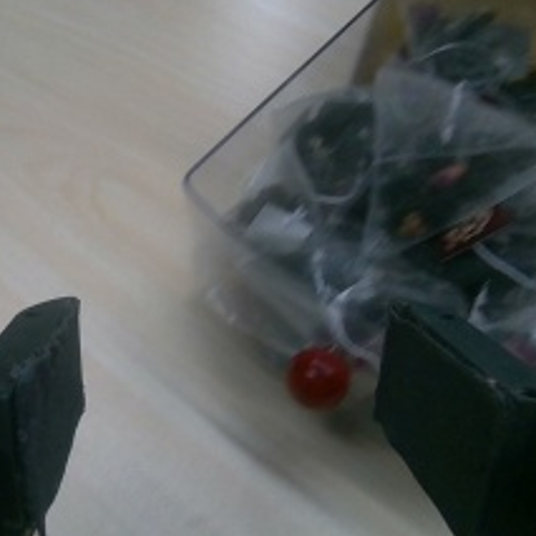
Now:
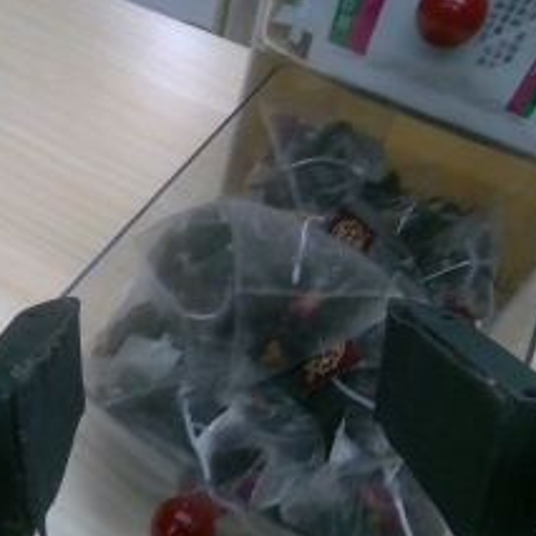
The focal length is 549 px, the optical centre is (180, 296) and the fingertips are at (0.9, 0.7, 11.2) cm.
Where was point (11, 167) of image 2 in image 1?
[128, 81]
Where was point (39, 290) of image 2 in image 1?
[159, 188]
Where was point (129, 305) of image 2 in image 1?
[259, 187]
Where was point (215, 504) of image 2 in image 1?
[351, 355]
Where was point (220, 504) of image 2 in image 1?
[356, 355]
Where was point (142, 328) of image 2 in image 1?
[275, 201]
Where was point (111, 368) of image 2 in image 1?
[246, 235]
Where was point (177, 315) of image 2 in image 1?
[307, 198]
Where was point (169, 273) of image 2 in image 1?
[303, 153]
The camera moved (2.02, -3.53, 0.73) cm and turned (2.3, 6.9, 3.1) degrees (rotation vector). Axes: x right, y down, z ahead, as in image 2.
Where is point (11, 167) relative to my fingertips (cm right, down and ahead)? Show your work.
Same point in image 1: (128, 81)
Lens distortion: small
Corrected for the turn = (128, 81) rotated by (-2.3, -6.9, -3.1) degrees = (50, 107)
Shift in y = 107 - 167 = -60 px
Pixels from centre = 107 - 296 = -189 px
Depth = (focal length · move down - pixels from centre · move ahead) / shift = (549 · (-3.53) - (-189) · 0.73) / (-60) = (-1937.97 - (-137.97)) / (-60) = -1800 / (-60) = 30.0 cm
Right of the camera = (x - centre x) · depth / focal length = (11 - 180) · 30.0 / 549 = -9.2 cm
Down from the camera = (y - centre y) · depth / focal length = (167 - 296) · 30.0 / 549 = -7.0 cm
From the fingertips = (right, down, depth) - fingertips = (-9.2, -7.0, 30.0) - (0.9, 0.7, 11.2) = (-10.1, -7.7, 18.8) cm
Between the fingers? no
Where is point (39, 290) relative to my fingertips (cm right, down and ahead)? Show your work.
Same point in image 1: (159, 188)
Lens distortion: small
Corrected for the turn = (159, 188) rotated by (-2.3, -6.9, -3.1) degrees = (87, 213)
Shift in y = 213 - 290 = -77 px
Pixels from centre = 213 - 296 = -83 px
Depth = (focal length · move down - pixels from centre · move ahead) / shift = (549 · (-3.53) - (-83) · 0.73) / (-77) = (-1937.97 - (-60.59)) / (-77) = -1877.38 / (-77) = 24.4 cm
Right of the camera = (x - centre x) · depth / focal length = (39 - 180) · 24.4 / 549 = -6.3 cm
Down from the camera = (y - centre y) · depth / focal length = (290 - 296) · 24.4 / 549 = -0.3 cm
From the fingertips = (right, down, depth) - fingertips = (-6.3, -0.3, 24.4) - (0.9, 0.7, 11.2) = (-7.2, -1.0, 13.2) cm
Between the fingers? no
